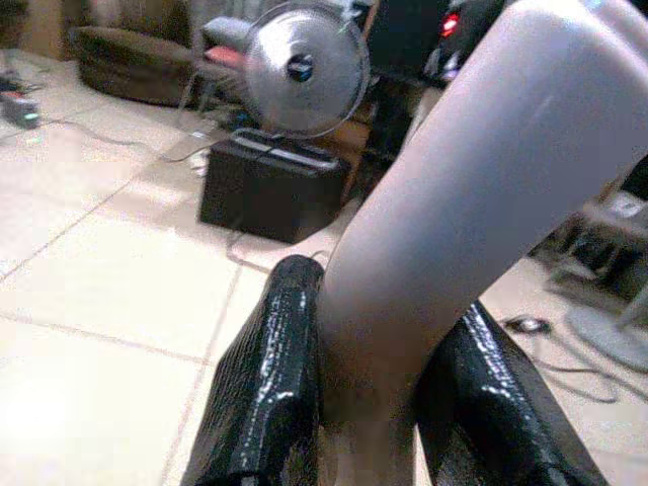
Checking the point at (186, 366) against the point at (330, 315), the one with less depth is the point at (330, 315).
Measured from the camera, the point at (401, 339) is 2.4 in away.
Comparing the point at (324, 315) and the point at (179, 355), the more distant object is the point at (179, 355).
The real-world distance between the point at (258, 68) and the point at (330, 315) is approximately 54.7 in.
